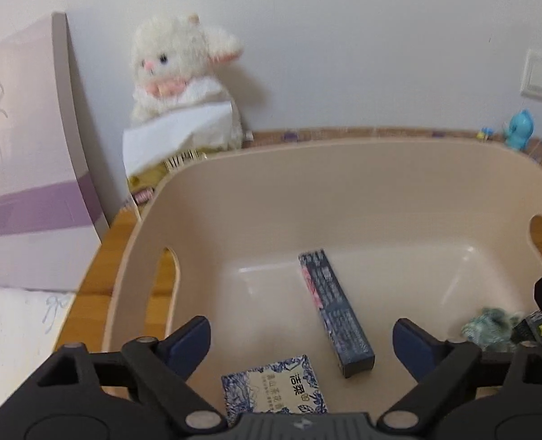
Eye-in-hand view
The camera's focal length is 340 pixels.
Q1. Give the pixel coordinates of the green scrunchie.
A1. column 489, row 328

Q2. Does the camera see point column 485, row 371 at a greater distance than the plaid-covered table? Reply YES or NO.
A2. I don't see a plaid-covered table.

Q3. Taking depth into account, what's the distance between point column 512, row 296 and the beige plastic bin at column 348, row 182?
A3. approx. 182 millimeters

Q4. Find a white plush lamb and give the pixel.
A4. column 181, row 83

Q5. Is point column 88, row 131 nearer to the camera than point column 347, row 389, or the other way round?
A5. point column 347, row 389

